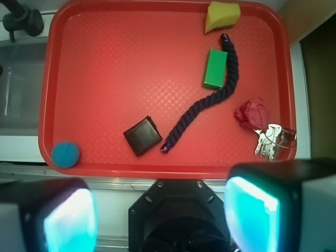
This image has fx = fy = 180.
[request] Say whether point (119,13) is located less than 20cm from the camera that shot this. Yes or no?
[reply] no
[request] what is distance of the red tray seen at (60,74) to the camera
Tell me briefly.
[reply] Roughly 30.9cm.
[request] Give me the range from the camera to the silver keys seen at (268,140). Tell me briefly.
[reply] I'd say 29.8cm.
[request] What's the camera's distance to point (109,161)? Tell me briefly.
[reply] About 29.8cm.
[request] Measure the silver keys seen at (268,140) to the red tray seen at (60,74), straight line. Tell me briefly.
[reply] ~37.3cm
